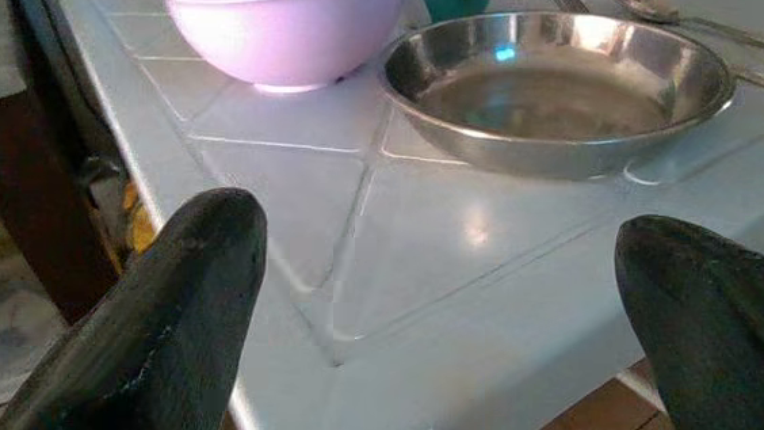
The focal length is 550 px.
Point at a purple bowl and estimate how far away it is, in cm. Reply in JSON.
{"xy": [287, 18], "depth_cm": 26.5}
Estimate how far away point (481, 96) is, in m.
0.287
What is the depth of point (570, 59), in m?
0.307
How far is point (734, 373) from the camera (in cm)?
6.8
